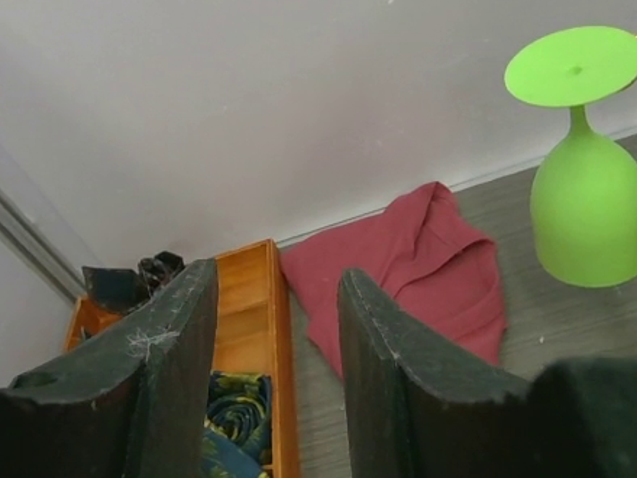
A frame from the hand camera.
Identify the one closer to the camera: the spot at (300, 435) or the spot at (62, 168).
The spot at (300, 435).
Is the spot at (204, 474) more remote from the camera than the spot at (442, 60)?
No.
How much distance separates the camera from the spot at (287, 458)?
48 cm.
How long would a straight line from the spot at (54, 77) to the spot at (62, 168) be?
11 cm.
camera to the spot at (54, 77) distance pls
54 cm.
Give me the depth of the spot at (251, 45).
54 cm.
